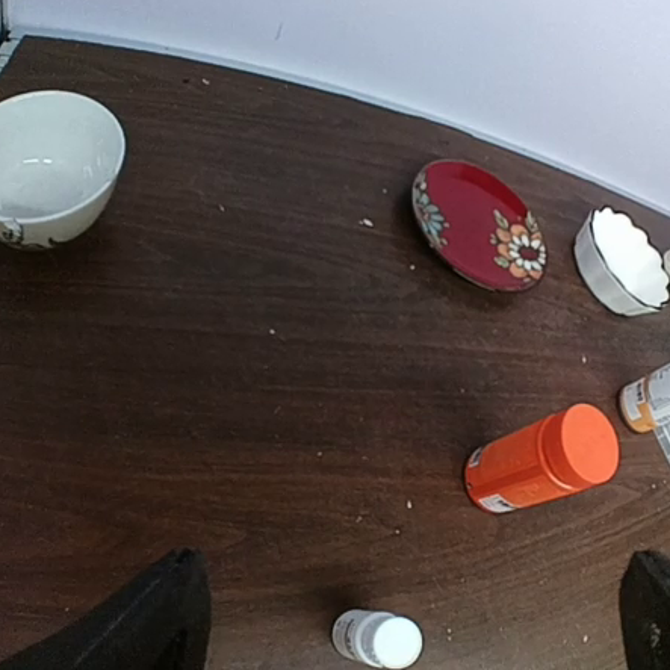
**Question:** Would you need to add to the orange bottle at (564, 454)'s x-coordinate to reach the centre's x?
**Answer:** no

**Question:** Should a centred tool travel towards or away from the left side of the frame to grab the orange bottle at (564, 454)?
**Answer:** away from

